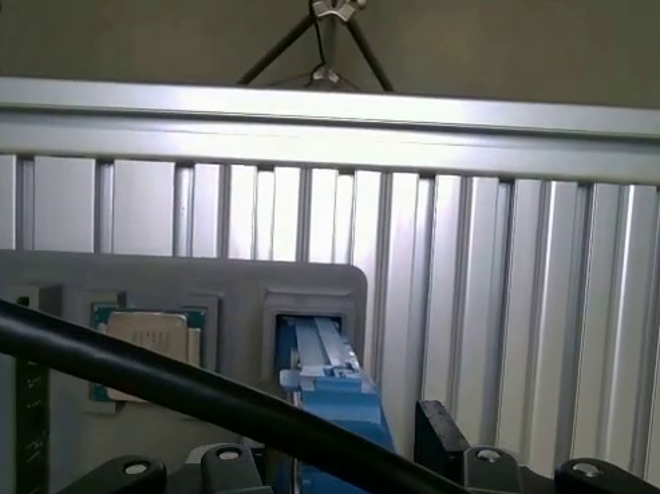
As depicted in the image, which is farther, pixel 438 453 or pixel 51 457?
pixel 51 457

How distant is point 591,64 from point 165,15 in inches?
35.20

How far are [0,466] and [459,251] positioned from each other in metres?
0.252

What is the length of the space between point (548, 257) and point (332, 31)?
28.34 inches

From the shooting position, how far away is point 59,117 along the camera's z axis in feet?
0.841

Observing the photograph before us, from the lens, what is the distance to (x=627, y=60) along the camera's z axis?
1159mm

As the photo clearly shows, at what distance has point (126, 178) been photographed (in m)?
0.258

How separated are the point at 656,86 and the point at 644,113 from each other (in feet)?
3.517

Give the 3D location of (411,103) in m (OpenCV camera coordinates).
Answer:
(0.040, -0.070, 0.266)

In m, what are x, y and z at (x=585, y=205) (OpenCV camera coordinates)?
(0.130, -0.021, 0.274)

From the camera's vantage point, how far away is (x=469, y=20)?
3.729 ft

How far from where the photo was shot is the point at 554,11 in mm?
1153

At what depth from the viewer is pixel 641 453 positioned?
0.275 metres

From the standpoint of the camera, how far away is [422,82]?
112.1cm

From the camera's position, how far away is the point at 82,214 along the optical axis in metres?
0.256

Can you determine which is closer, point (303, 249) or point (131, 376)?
point (131, 376)

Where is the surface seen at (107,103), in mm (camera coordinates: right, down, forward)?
(-109, -70, 256)

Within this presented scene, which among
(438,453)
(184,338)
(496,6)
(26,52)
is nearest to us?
(438,453)

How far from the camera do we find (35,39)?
106.0 cm

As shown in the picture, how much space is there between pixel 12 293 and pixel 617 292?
0.295 meters

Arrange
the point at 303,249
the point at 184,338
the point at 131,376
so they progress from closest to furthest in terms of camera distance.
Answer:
the point at 131,376 < the point at 184,338 < the point at 303,249

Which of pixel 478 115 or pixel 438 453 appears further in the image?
pixel 478 115

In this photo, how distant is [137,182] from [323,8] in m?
0.531
